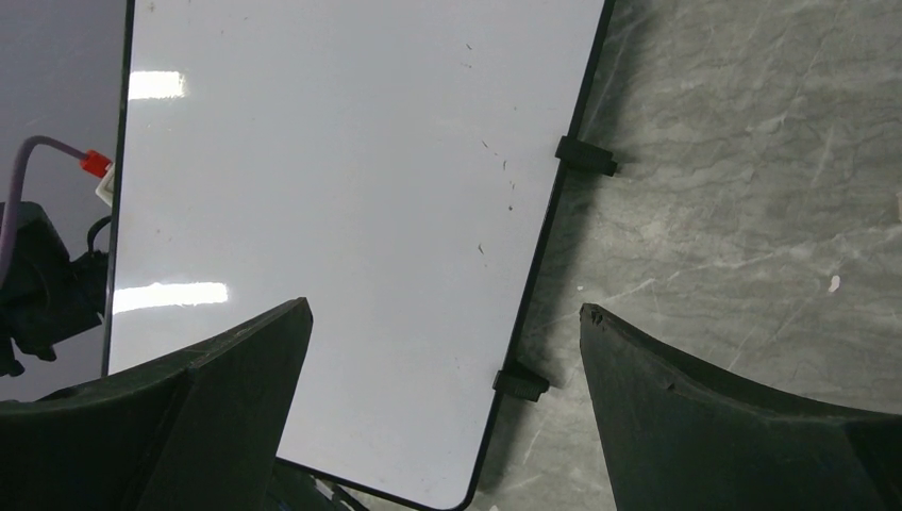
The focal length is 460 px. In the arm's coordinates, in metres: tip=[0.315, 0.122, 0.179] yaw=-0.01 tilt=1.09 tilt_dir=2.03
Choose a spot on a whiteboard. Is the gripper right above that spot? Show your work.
Whiteboard: pixel (346, 125)
Spot straight below the gripper: (633, 293)
Offset right in the image ≈ -0.139 m
Offset up in the image ≈ 0.105 m
Image right, in the arm's axes = (cos(yaw), sin(yaw)) = (cos(-0.01), sin(-0.01)) = (1.000, -0.010)
Image up, in the arm's axes = (-sin(yaw), cos(yaw)) = (0.010, 1.000)
Move = offset right × image right + offset up × image up = -0.139 × (1.000, -0.010) + 0.105 × (0.010, 1.000) = (-0.138, 0.106) m
New position = tip + move = (0.315, 0.122) + (-0.138, 0.106) = (0.177, 0.228) m
Distance to move = √((-0.138)² + 0.106²) = 0.174 m
Lined up (within 0.02 m)? 0.174 ≥ 0.02, so no
